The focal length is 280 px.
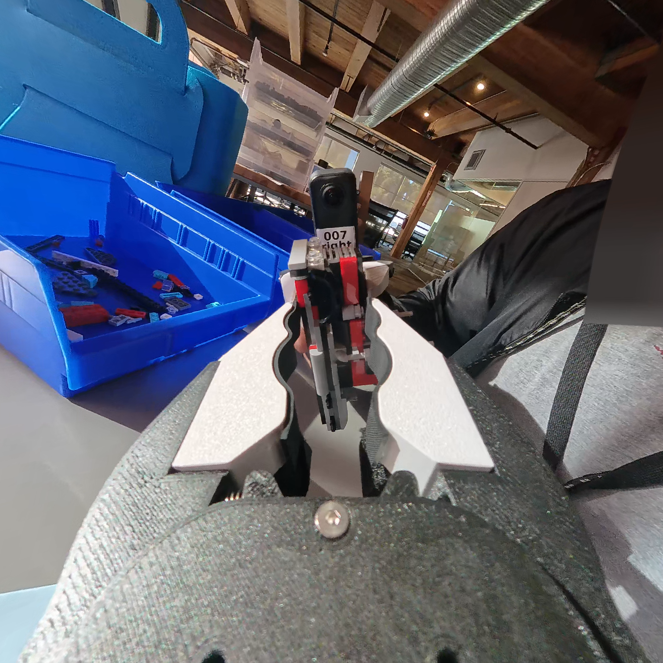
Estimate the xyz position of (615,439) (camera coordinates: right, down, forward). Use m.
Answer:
(0.199, 0.076, 0.195)

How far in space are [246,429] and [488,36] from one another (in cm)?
342.2

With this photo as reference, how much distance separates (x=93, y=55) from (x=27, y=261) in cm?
44.4

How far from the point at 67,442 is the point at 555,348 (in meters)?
0.375

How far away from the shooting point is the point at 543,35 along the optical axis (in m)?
2.908

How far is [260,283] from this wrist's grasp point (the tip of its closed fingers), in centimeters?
20.3

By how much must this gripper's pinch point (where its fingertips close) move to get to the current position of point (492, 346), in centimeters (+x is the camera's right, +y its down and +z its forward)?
(18.5, 3.4, 16.6)

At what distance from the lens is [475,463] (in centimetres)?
6.3

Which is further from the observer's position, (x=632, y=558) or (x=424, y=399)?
(x=632, y=558)

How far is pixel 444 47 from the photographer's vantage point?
8.309 feet

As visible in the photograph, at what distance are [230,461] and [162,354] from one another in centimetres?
19.0

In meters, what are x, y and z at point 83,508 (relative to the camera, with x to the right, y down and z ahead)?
(-0.129, 0.092, 0.145)

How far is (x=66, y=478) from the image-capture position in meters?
0.152

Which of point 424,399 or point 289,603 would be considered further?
point 424,399

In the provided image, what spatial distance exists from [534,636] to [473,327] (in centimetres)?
39.9

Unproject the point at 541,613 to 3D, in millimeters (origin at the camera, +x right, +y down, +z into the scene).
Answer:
(30, 41, 40)

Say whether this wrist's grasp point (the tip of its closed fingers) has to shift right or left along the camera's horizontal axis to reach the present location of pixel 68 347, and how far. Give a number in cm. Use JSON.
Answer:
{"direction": "left", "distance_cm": 14.7}

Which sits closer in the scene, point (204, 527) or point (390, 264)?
point (204, 527)

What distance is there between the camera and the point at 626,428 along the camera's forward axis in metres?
0.190

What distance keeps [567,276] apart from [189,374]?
1.221 feet

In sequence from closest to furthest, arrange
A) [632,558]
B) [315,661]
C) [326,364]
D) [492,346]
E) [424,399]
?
1. [315,661]
2. [424,399]
3. [326,364]
4. [632,558]
5. [492,346]

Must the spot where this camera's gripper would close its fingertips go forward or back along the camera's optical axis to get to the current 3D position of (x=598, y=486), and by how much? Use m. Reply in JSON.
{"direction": "forward", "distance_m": 0.043}

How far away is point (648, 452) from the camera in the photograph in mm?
180

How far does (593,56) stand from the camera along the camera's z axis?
2.981m

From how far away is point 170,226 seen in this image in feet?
1.176

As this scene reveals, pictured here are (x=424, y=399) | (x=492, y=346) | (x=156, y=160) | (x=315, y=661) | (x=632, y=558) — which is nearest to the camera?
(x=315, y=661)

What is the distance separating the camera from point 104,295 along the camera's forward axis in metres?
0.296
